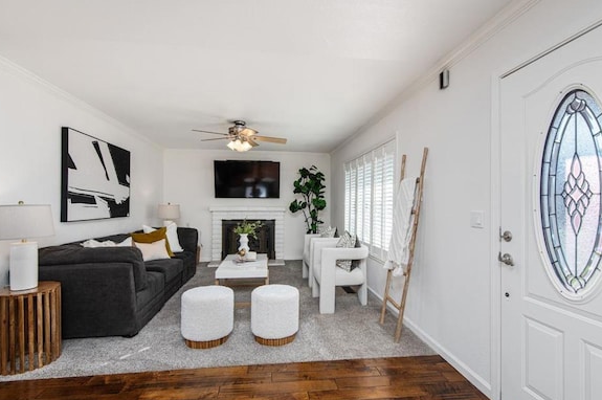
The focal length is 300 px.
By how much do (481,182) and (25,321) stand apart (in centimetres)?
361

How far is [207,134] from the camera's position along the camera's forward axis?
5.28 meters

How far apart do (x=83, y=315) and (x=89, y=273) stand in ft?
1.33

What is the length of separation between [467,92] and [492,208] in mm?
938

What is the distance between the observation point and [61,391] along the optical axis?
2.10 metres

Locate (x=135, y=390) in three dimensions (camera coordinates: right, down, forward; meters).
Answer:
(-1.17, 1.34, 2.12)

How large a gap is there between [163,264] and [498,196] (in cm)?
387

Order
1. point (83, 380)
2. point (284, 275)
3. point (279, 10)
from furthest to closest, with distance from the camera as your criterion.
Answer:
point (284, 275) > point (83, 380) > point (279, 10)

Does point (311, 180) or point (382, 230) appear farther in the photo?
point (311, 180)

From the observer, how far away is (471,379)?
2198mm

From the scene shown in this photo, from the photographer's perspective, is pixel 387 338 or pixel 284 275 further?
pixel 284 275

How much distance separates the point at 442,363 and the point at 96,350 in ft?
9.76

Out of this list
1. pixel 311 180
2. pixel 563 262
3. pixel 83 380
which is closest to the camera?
pixel 563 262

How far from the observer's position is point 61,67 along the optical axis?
269 cm

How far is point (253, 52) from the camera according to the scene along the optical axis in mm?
2411

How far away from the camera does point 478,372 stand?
214 cm

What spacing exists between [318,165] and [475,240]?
5.16 m

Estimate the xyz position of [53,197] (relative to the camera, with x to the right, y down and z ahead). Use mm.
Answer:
(-2661, -30, 3225)

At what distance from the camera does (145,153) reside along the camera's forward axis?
561cm

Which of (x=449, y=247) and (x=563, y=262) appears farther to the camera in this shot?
(x=449, y=247)

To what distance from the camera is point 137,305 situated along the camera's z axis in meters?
2.94

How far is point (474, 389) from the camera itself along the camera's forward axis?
7.03 ft

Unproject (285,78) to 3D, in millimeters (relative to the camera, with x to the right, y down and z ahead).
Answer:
(-151, -1191, 2894)
